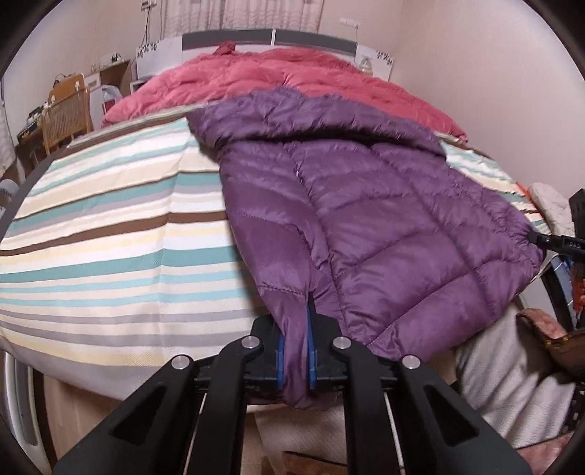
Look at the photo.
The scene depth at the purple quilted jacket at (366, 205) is 201 mm.
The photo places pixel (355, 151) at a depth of 297 mm.
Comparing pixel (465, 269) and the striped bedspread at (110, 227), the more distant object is the striped bedspread at (110, 227).
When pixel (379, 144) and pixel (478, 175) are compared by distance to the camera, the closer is pixel (379, 144).
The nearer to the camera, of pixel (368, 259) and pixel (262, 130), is pixel (368, 259).
